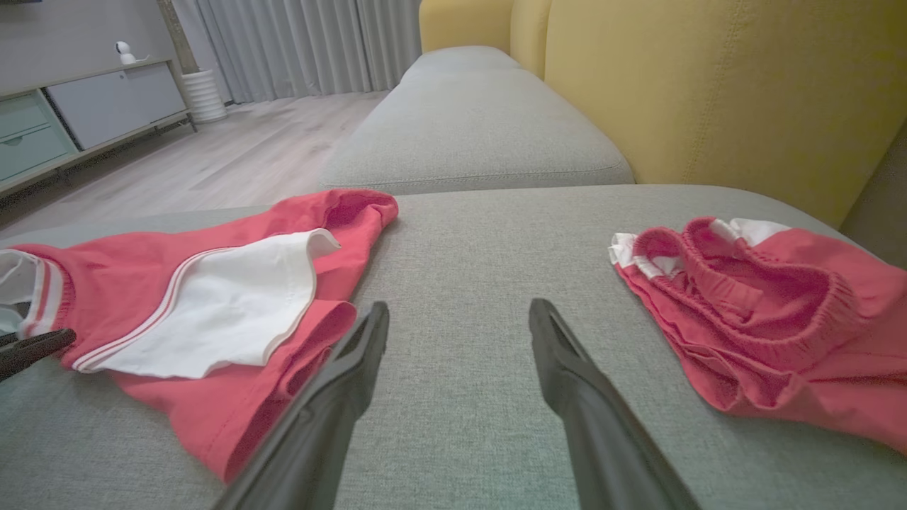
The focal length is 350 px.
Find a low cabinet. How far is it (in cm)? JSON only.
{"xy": [85, 107], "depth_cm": 174.8}
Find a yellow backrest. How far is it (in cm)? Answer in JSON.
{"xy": [708, 86], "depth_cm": 43.6}
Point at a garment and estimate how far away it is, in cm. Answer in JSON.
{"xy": [142, 282], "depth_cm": 25.1}
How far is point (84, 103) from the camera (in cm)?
174.9
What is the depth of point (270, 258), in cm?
21.9
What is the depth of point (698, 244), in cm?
22.7
